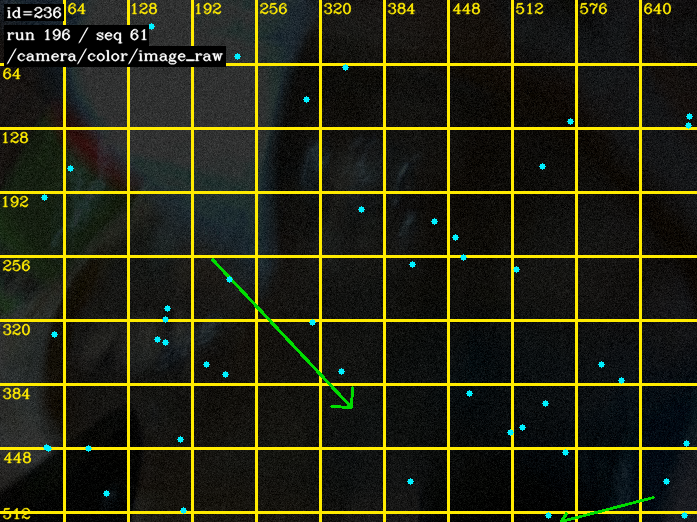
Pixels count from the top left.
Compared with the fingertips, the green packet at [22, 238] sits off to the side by eight centimetres to the left.
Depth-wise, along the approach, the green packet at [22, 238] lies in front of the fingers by six centimetres.
